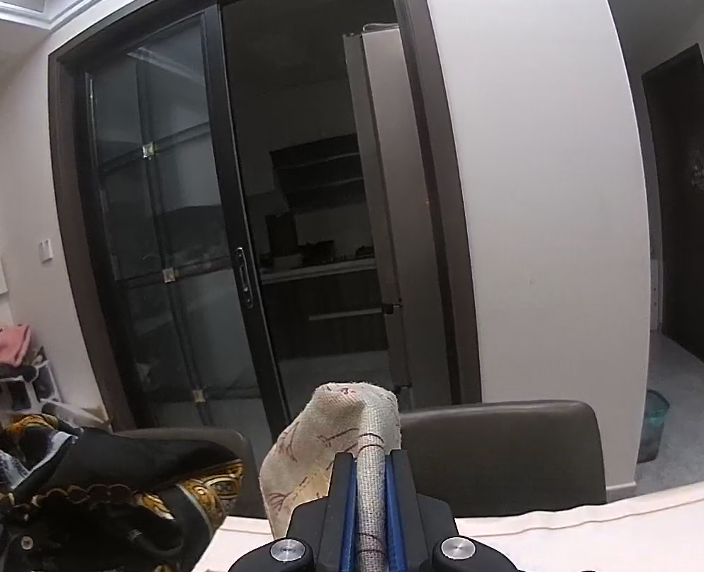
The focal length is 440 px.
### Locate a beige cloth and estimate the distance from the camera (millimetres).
(333, 436), 135mm

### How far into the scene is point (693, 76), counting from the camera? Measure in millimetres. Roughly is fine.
About 1918mm.

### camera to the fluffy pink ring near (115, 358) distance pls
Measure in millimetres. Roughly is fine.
Fluffy pink ring not visible.

